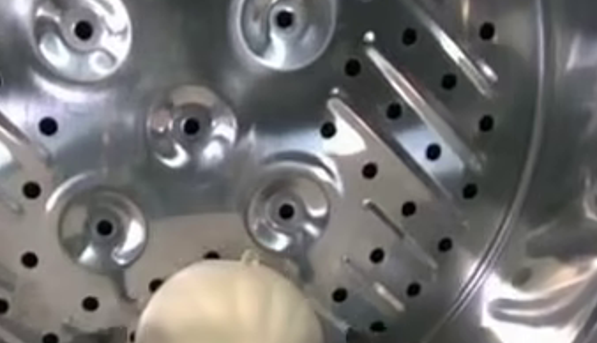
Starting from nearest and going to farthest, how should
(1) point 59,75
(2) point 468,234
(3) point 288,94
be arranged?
(1) point 59,75 → (3) point 288,94 → (2) point 468,234

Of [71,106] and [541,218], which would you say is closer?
[71,106]

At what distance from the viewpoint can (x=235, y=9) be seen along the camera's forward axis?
213 millimetres

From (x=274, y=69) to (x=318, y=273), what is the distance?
85 mm

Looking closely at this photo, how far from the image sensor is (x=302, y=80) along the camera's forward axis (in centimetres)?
22.5

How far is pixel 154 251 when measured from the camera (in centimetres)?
22.7

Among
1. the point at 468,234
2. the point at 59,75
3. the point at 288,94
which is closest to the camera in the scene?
the point at 59,75

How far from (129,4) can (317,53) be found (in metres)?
0.070

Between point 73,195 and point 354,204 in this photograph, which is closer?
point 73,195

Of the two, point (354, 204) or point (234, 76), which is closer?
point (234, 76)

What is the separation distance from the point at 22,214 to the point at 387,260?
149 mm

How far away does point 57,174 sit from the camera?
0.687ft

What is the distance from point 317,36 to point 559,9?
0.287ft

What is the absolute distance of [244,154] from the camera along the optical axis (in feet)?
0.744

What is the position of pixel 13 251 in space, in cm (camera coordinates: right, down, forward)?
(-11.0, 3.1, 21.1)

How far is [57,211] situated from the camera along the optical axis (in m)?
0.213

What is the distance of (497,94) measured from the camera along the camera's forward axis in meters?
0.246

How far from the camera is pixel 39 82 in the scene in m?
0.200

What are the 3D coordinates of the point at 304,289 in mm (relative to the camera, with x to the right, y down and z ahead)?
(2, 49, 246)

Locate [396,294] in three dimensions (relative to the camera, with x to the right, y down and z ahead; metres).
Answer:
(0.041, 0.053, 0.256)

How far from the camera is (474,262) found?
0.259m

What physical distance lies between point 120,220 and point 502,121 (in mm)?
157

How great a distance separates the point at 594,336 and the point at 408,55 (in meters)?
0.116
